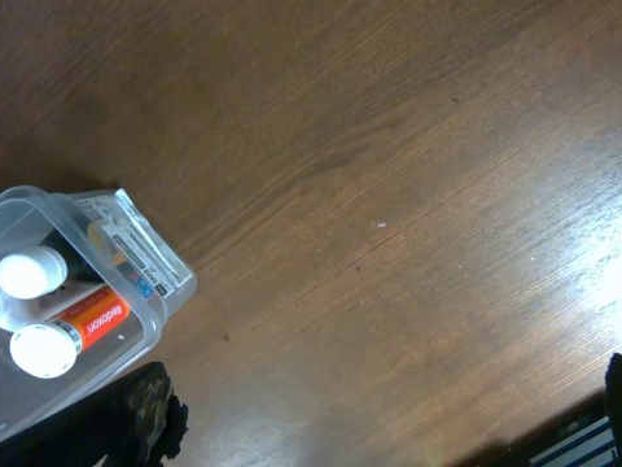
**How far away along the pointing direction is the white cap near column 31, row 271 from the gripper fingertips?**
14.6 centimeters

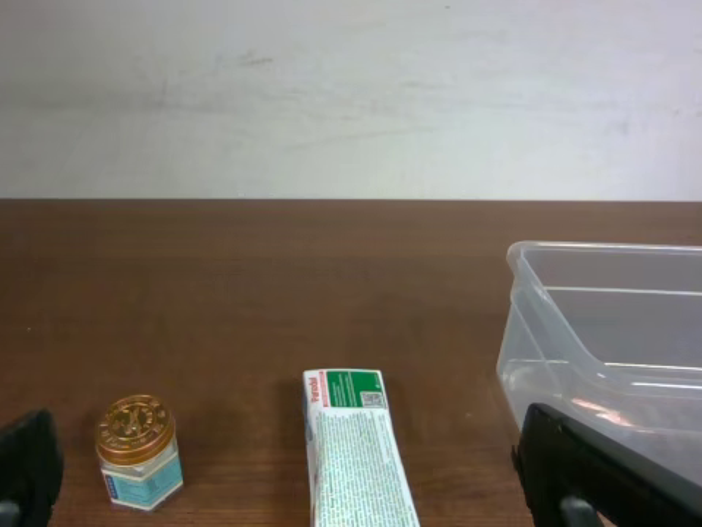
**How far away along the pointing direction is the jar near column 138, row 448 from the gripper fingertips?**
10.2 centimeters

